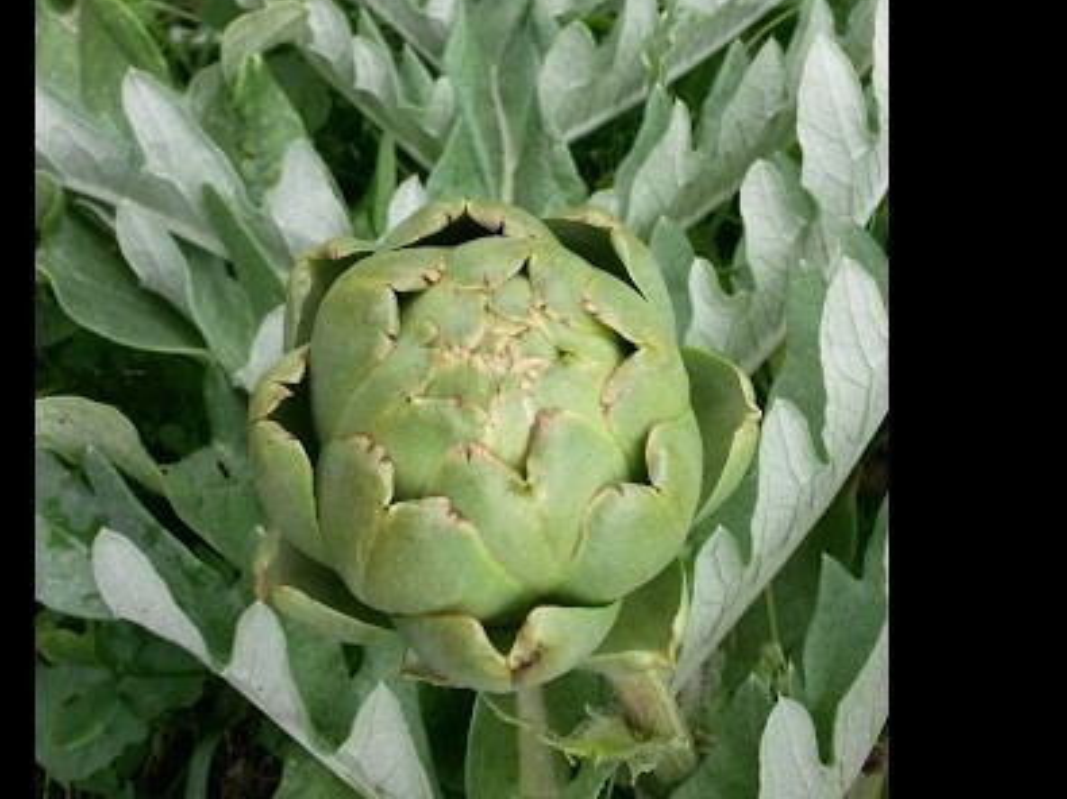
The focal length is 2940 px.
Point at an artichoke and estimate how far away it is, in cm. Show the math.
Position in the image: (492, 444)
Opposite edges: (287, 319), (682, 562)
Apparent span = √((682 - 287)² + (562 - 319)²) = 464 px
Actual span ≈ 9.9 cm
Depth = focal length × actual span / apparent span = 2940 × 9.9 / 464 = 62.7 cm
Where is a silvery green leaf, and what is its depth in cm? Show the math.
Position in the image: (795, 465)
Opposite edges: (682, 681), (876, 287)
Apparent span = √((876 - 682)² + (681 - 287)²) = 439 px
Actual span ≈ 10.6 cm
Depth = focal length × actual span / apparent span = 2940 × 10.6 / 439 = 71.0 cm
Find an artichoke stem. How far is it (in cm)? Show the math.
Position in the image: (657, 724)
Opposite edges: (636, 673), (684, 778)
Apparent span = √((684 - 636)² + (778 - 673)²) = 115 px
Actual span ≈ 2.7 cm
Depth = focal length × actual span / apparent span = 2940 × 2.7 / 115 = 69.0 cm
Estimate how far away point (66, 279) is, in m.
0.831
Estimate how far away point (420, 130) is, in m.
0.886
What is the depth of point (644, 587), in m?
0.643
